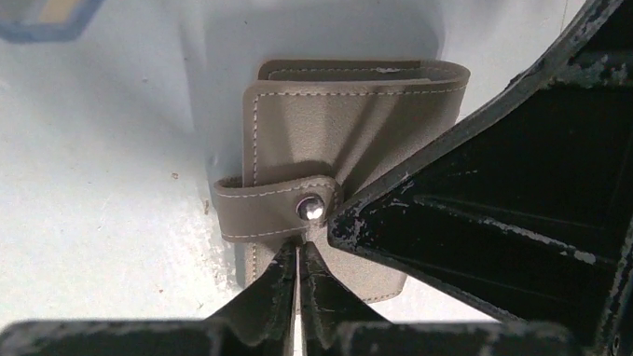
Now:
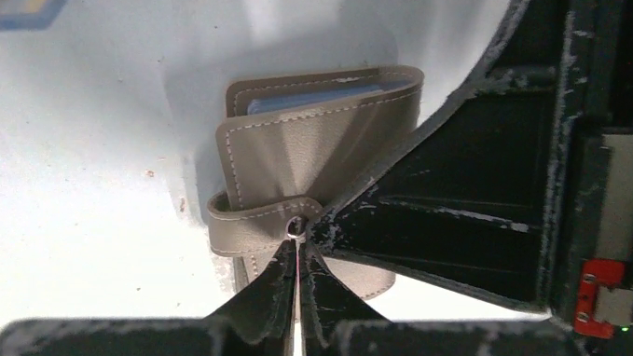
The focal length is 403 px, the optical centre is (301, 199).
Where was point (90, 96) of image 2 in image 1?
[114, 96]
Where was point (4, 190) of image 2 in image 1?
[25, 193]
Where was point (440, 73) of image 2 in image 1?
[480, 69]
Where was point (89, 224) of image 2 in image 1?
[112, 227]
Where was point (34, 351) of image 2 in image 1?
on the gripper
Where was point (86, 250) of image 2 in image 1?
[108, 252]
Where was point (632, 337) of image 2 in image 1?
out of view
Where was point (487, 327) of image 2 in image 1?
on the gripper
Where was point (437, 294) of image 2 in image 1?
hidden
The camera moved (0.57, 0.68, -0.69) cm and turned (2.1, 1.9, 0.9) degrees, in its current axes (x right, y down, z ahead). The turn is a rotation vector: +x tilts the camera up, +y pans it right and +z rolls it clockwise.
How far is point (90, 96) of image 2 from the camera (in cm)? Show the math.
Same point in image 1: (114, 96)
Lens distortion: small
Corrected for the turn = (114, 96) rotated by (-2.1, -1.9, -0.9) degrees = (98, 113)
Shift in y = 113 - 96 = 17 px
Pixels from centre = 113 - 199 = -86 px
Depth = (focal length · move down - pixels from centre · move ahead) / shift = (403 · 0.68 - (-86) · (-0.69)) / 17 = (274.04 - 59.34) / 17 = 214.7 / 17 = 12.6 cm
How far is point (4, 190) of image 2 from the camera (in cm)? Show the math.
Same point in image 1: (25, 193)
Lens distortion: small
Corrected for the turn = (25, 193) rotated by (-2.1, -1.9, -0.9) degrees = (5, 212)
Shift in y = 212 - 190 = 22 px
Pixels from centre = 212 - 199 = 13 px
Depth = (focal length · move down - pixels from centre · move ahead) / shift = (403 · 0.68 - 13 · (-0.69)) / 22 = (274.04 - (-8.97)) / 22 = 283.01 / 22 = 12.9 cm
